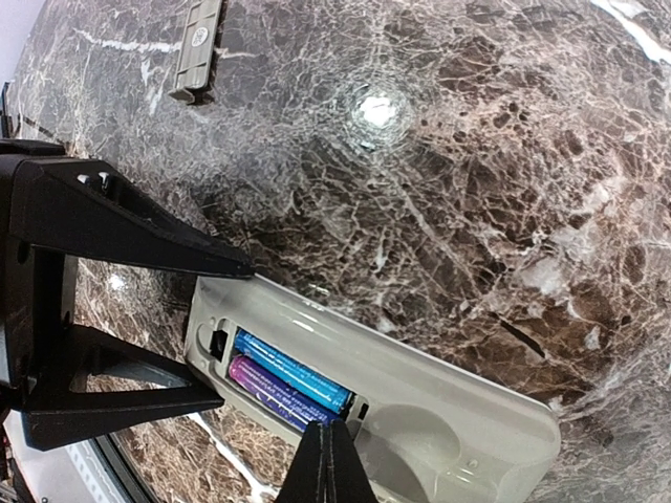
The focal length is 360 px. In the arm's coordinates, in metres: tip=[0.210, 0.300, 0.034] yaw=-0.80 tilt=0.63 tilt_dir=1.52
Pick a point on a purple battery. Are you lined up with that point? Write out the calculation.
Purple battery: pixel (275, 395)
Where the gripper would land if lowered straight down: (359, 403)
Gap right in the image ≈ -0.021 m
Gap up in the image ≈ 0.007 m
Image right, in the arm's axes = (cos(yaw), sin(yaw)) = (cos(-0.80), sin(-0.80)) = (0.697, -0.717)
Image up, in the arm's axes = (-sin(yaw), cos(yaw)) = (0.717, 0.697)
Move = gap right × image right + gap up × image up = -0.021 × (0.697, -0.717) + 0.007 × (0.717, 0.697) = (-0.010, 0.020) m
Goal = tip + move = (0.210, 0.300) + (-0.010, 0.020) = (0.200, 0.320) m
Length of the move = √((-0.010)² + 0.020²) = 0.022 m
Lined up (within 0.02 m)? 0.022 ≥ 0.02, so no
